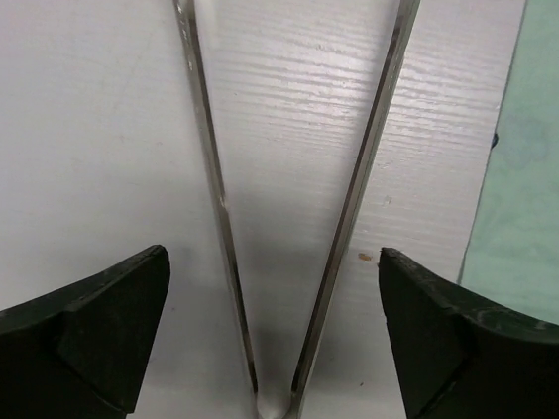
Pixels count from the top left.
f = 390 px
Less than 3 inches from the camera: is that where the spot at pixel x=130, y=13 is? (yes/no) -> no
please estimate depth for the spot at pixel x=266, y=169 -> approx. 7.2 inches
Find the counter and give the pixel. -> x=76, y=121
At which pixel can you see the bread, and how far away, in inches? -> can't see any bread
